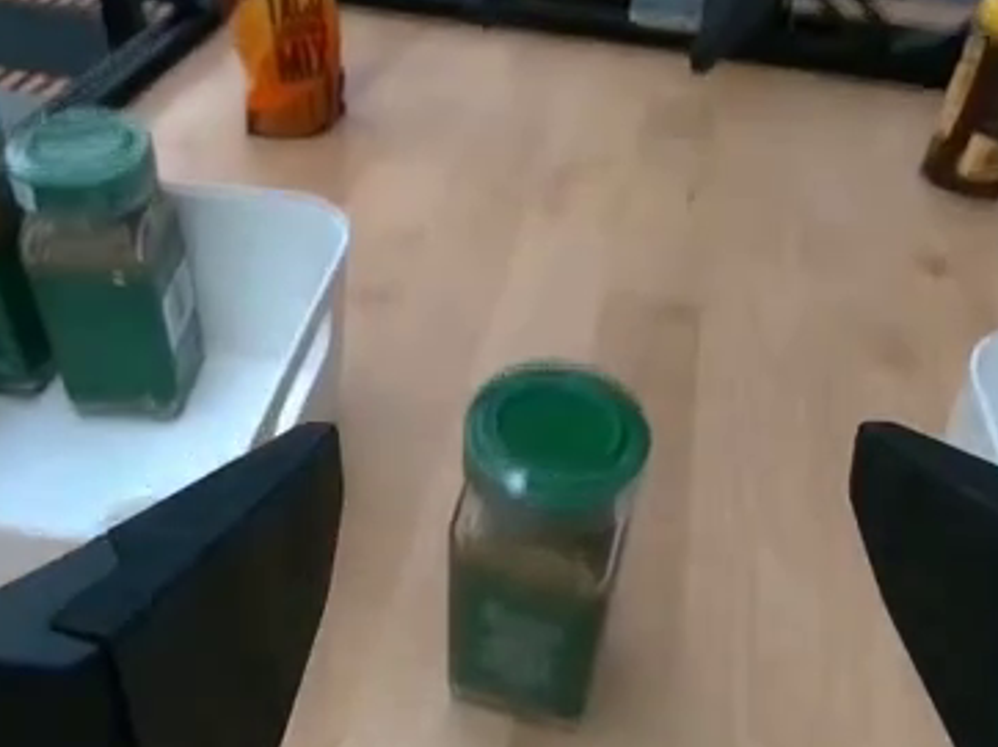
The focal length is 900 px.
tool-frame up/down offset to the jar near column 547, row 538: down: 6 cm
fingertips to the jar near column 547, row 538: 10 cm
